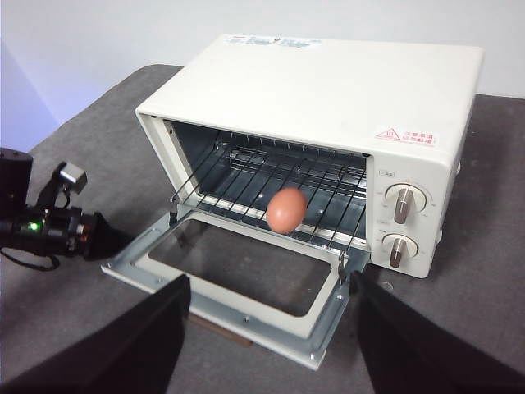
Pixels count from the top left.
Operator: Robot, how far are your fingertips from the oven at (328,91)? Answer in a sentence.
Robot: The gap between the jaw tips and the oven at (328,91) is about 12.5 inches.
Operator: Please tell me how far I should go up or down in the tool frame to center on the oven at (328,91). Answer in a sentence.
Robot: In gripper coordinates, the vertical correction needed to align with the oven at (328,91) is 1.3 inches up.
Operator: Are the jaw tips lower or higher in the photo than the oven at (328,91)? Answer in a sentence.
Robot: In the photo, the jaw tips appear lower than the oven at (328,91).
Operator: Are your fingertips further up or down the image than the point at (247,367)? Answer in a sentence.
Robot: The fingertips are further up in the image.
